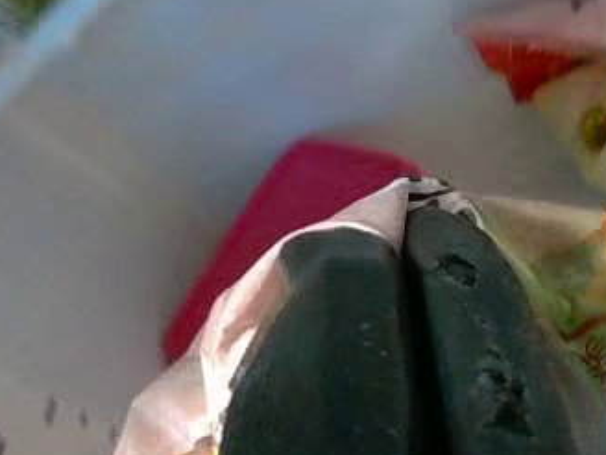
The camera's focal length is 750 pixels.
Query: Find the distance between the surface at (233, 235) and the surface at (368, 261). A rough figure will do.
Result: 18 cm
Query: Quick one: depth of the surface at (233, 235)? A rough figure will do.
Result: 26 cm
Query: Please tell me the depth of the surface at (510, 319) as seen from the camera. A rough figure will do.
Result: 7 cm
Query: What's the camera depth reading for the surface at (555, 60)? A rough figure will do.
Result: 22 cm
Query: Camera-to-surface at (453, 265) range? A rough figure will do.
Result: 8 cm
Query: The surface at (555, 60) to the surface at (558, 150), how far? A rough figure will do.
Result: 3 cm
